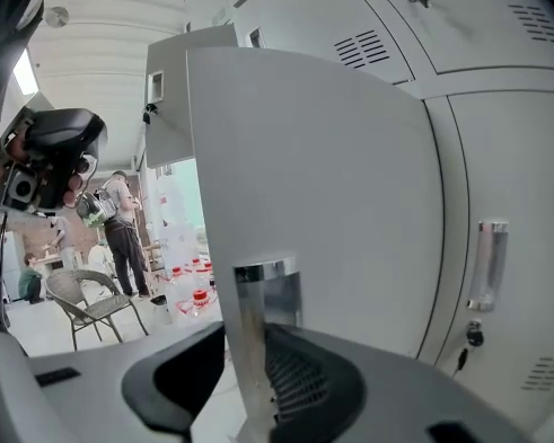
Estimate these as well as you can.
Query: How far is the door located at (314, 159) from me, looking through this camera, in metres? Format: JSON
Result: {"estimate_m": 0.12}
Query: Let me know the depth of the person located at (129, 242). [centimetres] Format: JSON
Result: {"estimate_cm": 166}
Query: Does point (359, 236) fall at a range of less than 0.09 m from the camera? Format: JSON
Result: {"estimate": false}
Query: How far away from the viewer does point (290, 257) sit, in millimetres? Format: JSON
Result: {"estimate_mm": 114}
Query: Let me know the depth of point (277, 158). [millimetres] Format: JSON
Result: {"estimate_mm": 115}
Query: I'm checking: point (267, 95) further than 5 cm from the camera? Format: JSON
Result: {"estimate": true}
